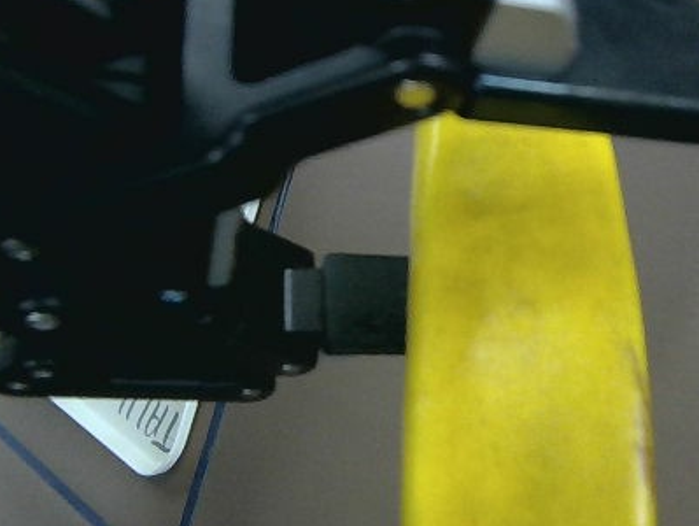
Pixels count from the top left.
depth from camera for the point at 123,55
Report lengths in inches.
4.2 inches
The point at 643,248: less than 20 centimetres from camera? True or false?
false
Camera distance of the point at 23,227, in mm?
125 millimetres
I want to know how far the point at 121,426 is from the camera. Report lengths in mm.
638 millimetres
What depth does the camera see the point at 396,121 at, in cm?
10.1 centimetres
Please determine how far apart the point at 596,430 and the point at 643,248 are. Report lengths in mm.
276 millimetres
